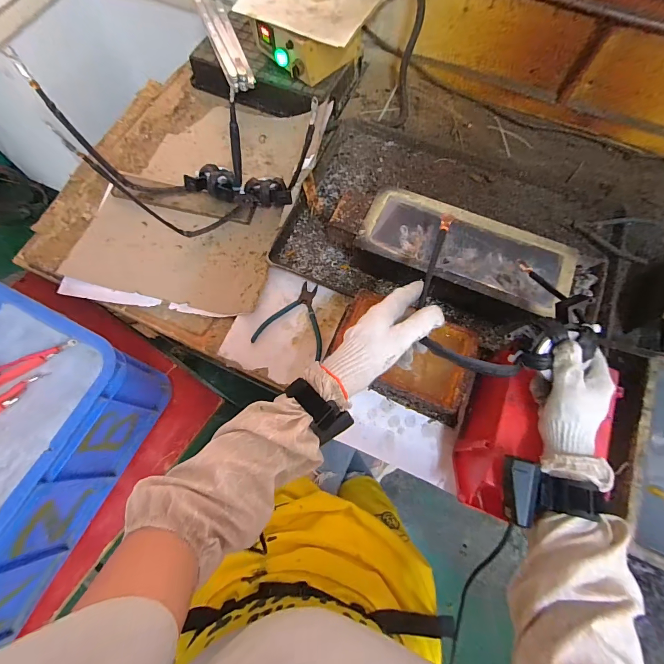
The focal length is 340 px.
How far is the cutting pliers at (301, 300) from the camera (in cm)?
60.0
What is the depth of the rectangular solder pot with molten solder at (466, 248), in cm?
59.4
